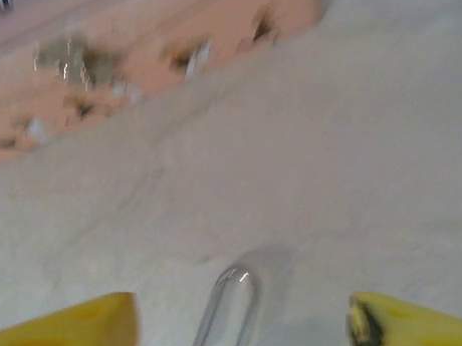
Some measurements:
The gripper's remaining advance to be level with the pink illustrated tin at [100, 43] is 10.0 cm.
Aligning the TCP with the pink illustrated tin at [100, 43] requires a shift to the left.
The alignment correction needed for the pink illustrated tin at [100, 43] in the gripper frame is 5.8 cm to the left and 4.6 cm up.
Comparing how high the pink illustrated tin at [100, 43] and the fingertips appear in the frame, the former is higher.
